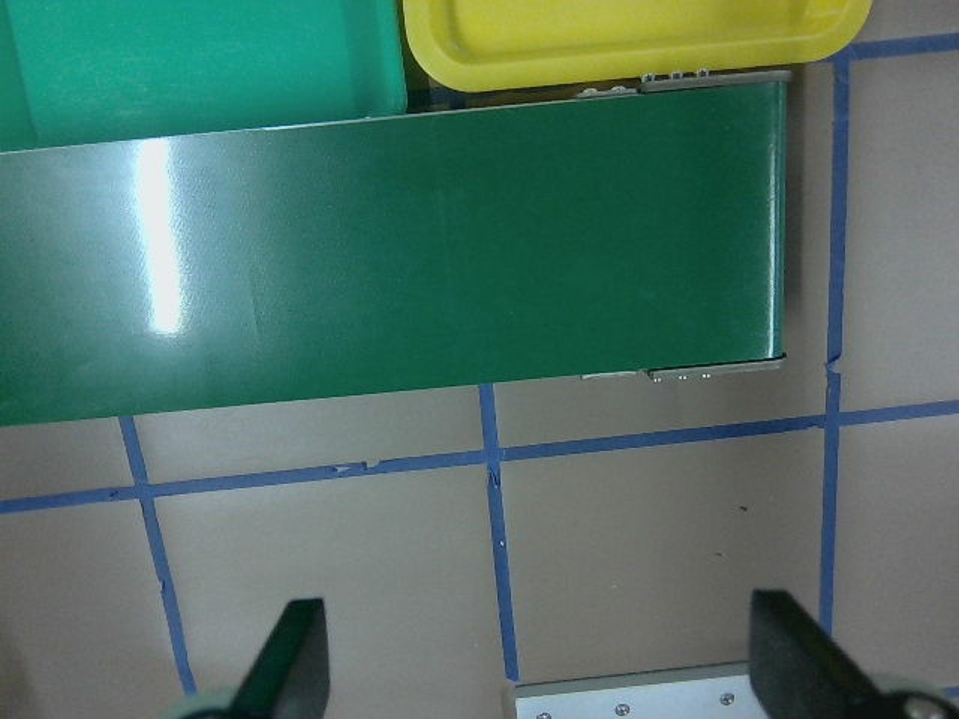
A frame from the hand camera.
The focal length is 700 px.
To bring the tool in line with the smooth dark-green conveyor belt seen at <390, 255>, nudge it left.
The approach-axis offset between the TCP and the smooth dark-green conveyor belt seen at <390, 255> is 231 mm.
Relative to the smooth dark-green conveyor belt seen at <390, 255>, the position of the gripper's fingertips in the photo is lower.
